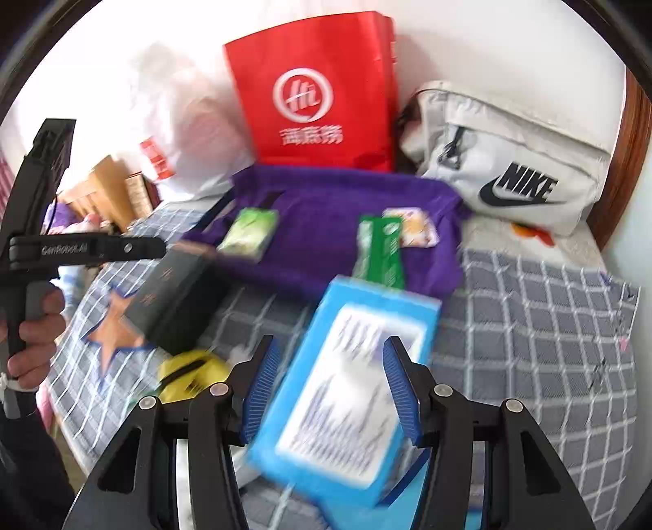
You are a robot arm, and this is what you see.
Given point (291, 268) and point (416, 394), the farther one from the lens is point (291, 268).
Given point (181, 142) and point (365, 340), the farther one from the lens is point (181, 142).
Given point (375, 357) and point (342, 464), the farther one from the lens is point (375, 357).
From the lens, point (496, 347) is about 0.198 m away.
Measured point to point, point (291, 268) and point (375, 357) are 0.164 m apart.
